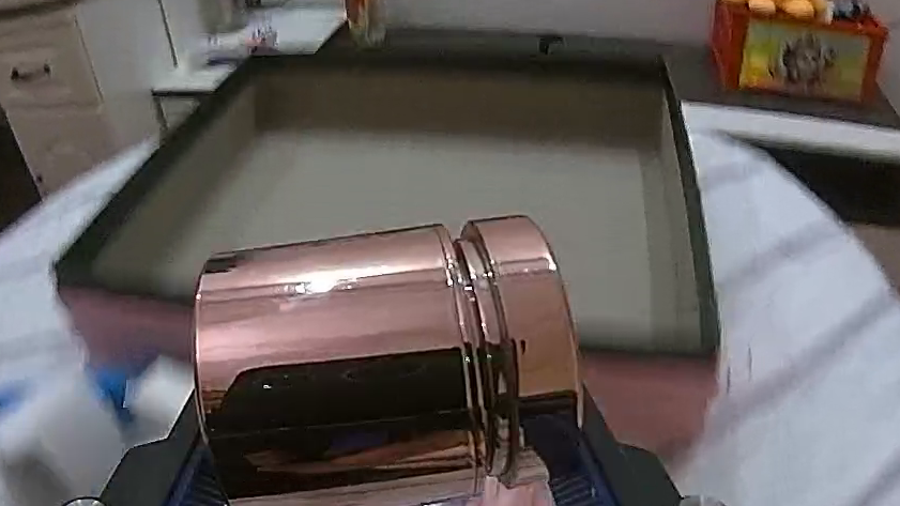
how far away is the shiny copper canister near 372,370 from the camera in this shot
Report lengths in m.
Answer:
0.09 metres.
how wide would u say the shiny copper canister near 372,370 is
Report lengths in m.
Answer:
0.06 metres.
